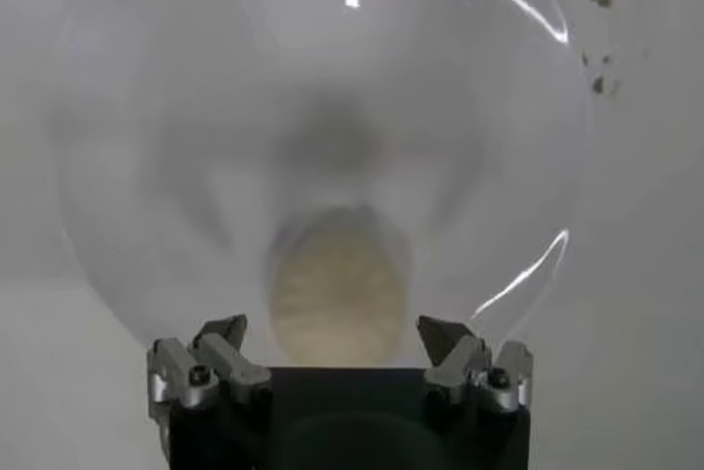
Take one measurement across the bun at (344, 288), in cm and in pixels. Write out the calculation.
True size ≈ 8.6 cm
Edges: (270, 288), (405, 288)
Size in pixels = 405 − 270 = 135 px
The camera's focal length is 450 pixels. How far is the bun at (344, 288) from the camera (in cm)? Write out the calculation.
Distance from the camera = focal length × true size / size in pixels = 450 × 8.6 / 135 = 28.7 cm
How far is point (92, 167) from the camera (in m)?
0.260
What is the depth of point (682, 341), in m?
0.315
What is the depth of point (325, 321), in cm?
28.3
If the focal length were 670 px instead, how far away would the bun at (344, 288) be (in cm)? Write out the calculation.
Distance from the camera = focal length × true size / size in pixels = 670 × 8.6 / 135 = 42.7 cm
